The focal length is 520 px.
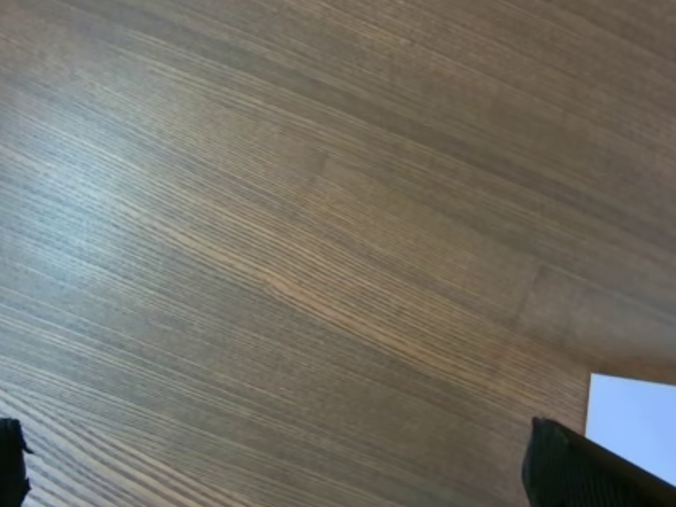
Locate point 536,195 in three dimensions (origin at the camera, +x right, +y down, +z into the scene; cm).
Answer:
(13.6, -4.0, 37.9)

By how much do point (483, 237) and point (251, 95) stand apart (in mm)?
182

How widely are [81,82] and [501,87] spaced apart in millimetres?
286

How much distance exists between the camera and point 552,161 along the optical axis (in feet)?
1.263

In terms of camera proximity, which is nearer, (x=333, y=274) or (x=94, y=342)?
(x=94, y=342)

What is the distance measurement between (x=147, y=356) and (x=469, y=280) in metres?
0.213

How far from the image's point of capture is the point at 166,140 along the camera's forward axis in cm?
32.7

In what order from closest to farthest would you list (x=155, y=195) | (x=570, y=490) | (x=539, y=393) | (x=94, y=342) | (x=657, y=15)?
(x=570, y=490)
(x=94, y=342)
(x=155, y=195)
(x=539, y=393)
(x=657, y=15)

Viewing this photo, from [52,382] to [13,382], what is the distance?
0.022m

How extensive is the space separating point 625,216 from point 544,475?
347mm

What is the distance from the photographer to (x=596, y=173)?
1.284 ft

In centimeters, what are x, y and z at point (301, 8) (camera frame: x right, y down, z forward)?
(-2.6, -16.8, 36.0)

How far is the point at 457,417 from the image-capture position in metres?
0.345

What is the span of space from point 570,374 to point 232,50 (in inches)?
12.30

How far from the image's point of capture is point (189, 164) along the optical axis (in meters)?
0.328

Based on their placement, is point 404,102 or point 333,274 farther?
point 404,102

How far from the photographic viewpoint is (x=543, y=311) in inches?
14.47

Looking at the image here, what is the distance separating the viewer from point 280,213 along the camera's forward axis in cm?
33.7

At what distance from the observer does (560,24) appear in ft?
1.318

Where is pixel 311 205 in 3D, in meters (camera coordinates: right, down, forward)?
(-0.018, -0.031, 0.342)

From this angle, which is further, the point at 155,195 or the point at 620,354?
the point at 620,354

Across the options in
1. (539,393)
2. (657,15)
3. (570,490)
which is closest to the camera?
(570,490)

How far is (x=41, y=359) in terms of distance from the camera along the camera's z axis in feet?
0.959
